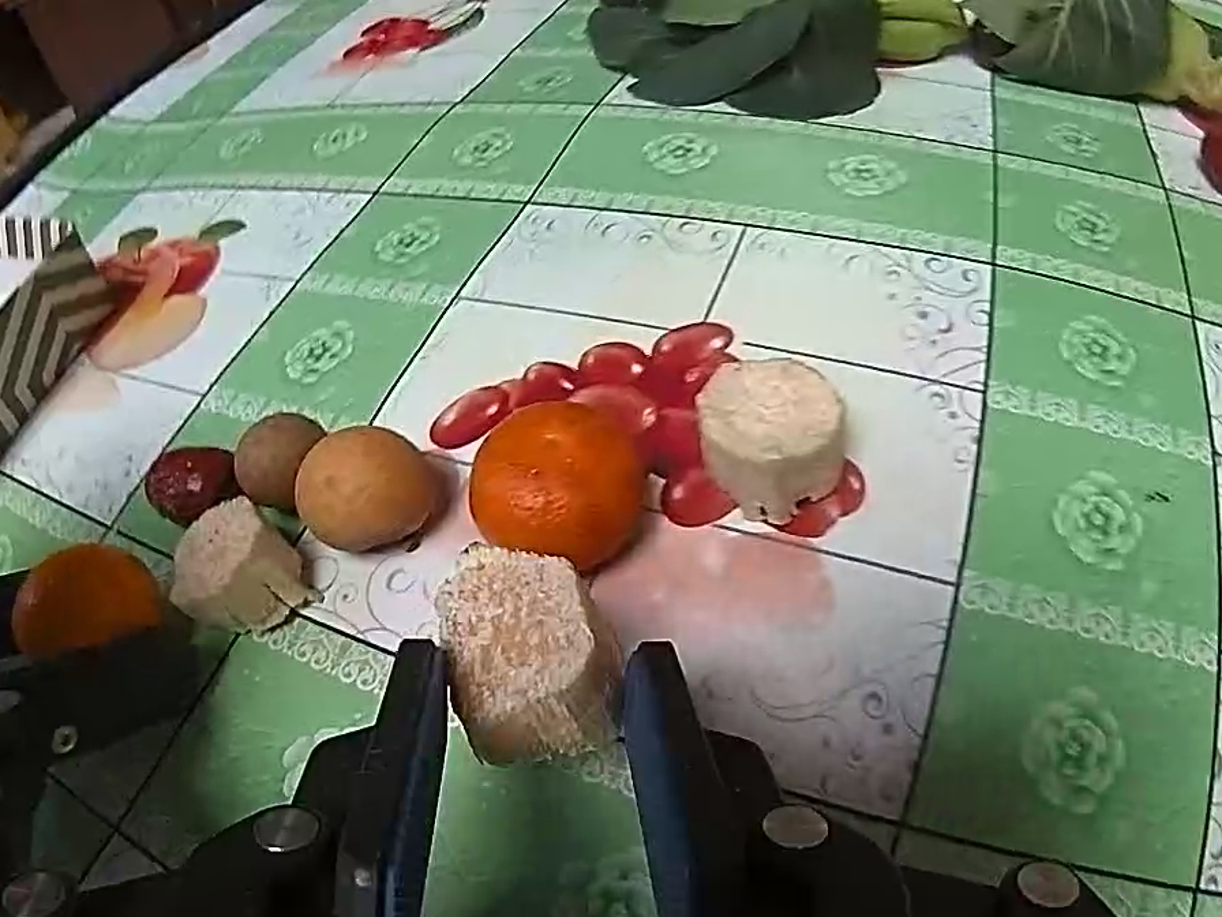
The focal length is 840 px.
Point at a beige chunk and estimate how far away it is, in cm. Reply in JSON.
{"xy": [528, 662], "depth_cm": 11.7}
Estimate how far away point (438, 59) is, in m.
0.345
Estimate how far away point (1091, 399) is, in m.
0.159
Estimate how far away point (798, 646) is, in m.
0.144
